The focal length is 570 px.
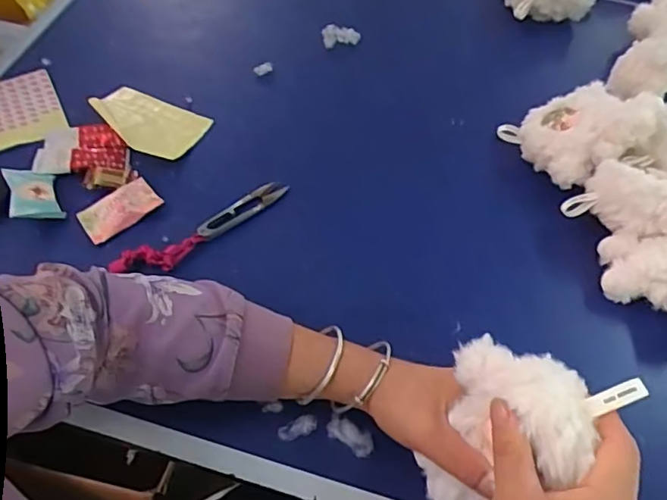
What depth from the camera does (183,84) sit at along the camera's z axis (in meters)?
0.655

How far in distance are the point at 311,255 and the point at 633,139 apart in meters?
0.332

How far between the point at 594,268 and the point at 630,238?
4.2 centimetres

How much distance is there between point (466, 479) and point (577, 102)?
41.9 cm

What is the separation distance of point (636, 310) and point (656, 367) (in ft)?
0.173

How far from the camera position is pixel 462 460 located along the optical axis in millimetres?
372

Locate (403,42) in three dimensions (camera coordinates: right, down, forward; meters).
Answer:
(0.090, -0.267, 0.726)

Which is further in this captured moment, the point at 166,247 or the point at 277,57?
the point at 277,57

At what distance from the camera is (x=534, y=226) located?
566 mm

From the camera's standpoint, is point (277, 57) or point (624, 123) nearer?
point (624, 123)

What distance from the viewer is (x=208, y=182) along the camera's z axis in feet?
1.928

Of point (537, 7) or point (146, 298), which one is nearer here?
point (146, 298)

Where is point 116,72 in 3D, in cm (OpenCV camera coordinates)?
(-25.2, -20.7, 65.9)

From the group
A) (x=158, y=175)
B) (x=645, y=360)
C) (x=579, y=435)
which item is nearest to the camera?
(x=579, y=435)

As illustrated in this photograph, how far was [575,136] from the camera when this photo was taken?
1.877 feet

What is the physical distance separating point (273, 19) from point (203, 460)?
0.527 metres

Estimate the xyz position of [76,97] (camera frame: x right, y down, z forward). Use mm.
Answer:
(-277, -165, 611)

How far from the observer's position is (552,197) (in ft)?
1.907

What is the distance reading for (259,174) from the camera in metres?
0.601

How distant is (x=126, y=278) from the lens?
435 millimetres

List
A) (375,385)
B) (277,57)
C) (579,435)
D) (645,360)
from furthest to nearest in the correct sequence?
(277,57), (645,360), (375,385), (579,435)

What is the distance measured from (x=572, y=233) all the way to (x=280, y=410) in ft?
1.097

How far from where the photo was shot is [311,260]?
1.796ft
